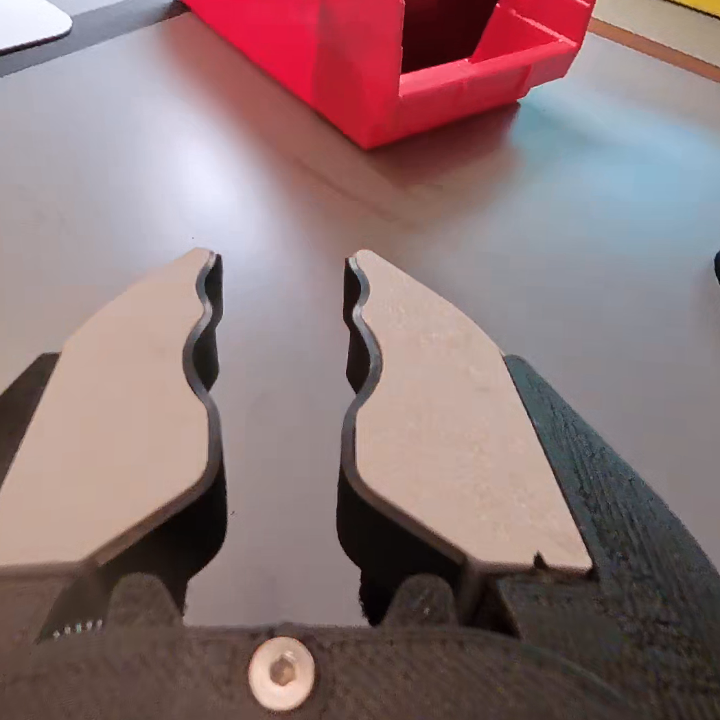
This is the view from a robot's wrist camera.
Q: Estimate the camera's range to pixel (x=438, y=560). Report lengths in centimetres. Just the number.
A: 7.0
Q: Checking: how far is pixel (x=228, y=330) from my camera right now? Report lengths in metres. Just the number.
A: 0.256
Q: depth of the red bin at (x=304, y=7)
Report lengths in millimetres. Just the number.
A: 329
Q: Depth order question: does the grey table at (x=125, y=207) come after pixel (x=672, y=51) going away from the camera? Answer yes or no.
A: no
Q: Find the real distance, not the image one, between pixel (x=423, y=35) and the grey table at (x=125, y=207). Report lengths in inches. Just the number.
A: 10.9
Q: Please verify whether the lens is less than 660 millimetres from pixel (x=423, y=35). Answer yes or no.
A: yes
